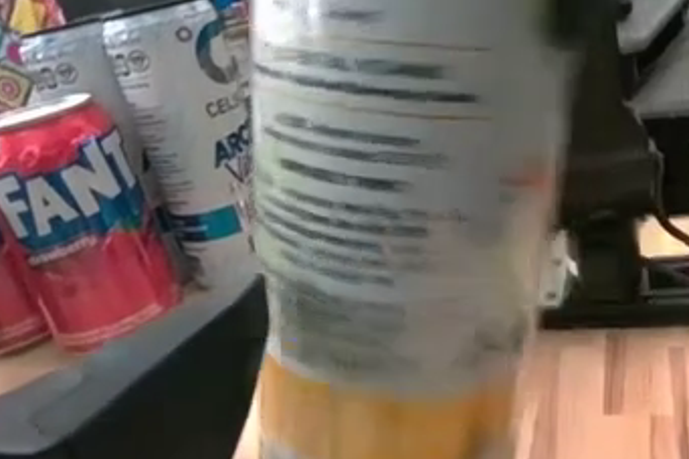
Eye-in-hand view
1. For the hand to aim right at the tall can at pixel (384, 185), up or down according to its camera?
up
2. How far is the tall can at pixel (384, 185) displaced sideways from the gripper fingers?
left 0.017 metres
